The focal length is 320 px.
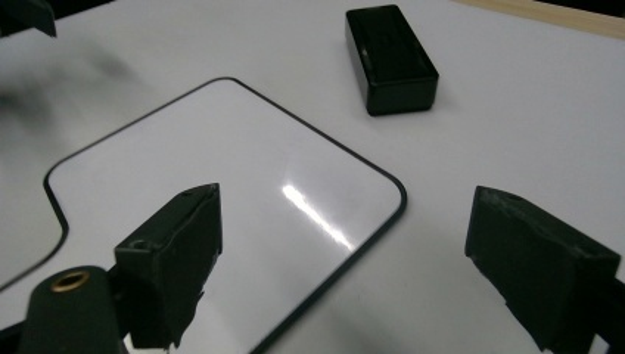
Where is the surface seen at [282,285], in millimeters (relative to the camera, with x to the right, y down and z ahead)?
(-14, 53, 155)

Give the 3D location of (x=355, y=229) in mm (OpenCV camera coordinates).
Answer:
(23, 28, 171)

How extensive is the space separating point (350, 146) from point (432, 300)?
0.108m

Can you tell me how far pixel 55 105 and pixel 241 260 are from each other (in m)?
0.261

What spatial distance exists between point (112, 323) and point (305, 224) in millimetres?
130

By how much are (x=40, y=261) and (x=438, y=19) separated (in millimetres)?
375

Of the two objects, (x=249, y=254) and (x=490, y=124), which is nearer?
(x=249, y=254)

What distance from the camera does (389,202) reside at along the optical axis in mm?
180

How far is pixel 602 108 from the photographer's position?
214 mm

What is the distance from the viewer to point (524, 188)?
7.07 inches

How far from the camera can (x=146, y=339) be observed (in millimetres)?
67

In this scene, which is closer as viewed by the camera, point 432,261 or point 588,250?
point 588,250

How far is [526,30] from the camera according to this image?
28.8 cm

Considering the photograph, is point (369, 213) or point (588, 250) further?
point (369, 213)

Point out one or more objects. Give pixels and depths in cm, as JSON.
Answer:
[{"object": "black rectangular box", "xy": [391, 61], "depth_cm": 23.1}]

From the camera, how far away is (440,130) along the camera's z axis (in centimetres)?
21.7

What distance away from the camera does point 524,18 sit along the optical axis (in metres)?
0.304

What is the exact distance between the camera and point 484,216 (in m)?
0.088
